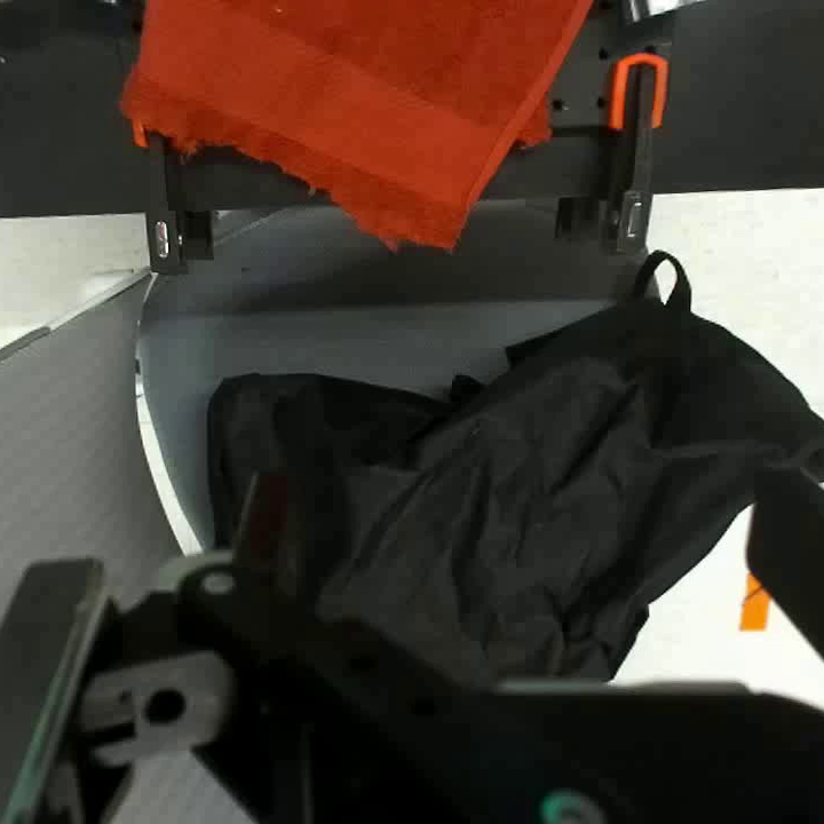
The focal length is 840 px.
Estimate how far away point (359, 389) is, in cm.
66.9
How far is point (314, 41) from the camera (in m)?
0.444
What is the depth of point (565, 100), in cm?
47.1
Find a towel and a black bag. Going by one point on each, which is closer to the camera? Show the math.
Towel: pixel (381, 95), depth ≈ 46.0 cm
Black bag: pixel (502, 513), depth ≈ 63.1 cm
Compare the depths: 46.0 < 63.1
Closer: towel
